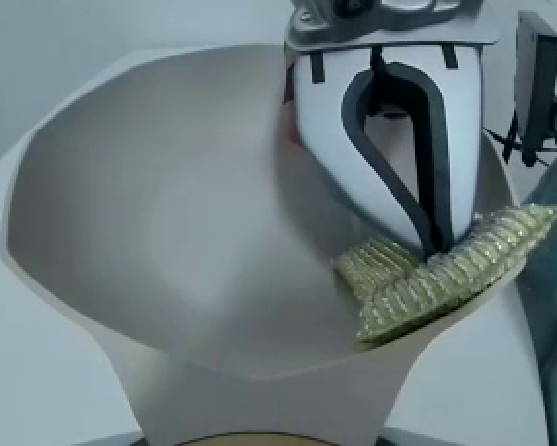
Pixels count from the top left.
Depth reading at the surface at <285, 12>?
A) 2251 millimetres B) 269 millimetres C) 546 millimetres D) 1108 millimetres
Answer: C
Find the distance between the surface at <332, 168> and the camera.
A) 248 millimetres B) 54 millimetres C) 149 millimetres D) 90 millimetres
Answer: C
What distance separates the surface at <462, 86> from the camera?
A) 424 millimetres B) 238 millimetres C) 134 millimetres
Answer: C
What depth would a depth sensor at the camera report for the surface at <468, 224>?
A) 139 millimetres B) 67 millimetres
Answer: A
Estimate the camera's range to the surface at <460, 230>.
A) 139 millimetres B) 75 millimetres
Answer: A
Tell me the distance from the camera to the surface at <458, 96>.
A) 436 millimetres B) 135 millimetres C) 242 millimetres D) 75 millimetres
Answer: B
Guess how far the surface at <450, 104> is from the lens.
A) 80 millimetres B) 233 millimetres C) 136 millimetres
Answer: C
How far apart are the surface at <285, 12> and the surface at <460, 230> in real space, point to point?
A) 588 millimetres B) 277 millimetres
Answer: A
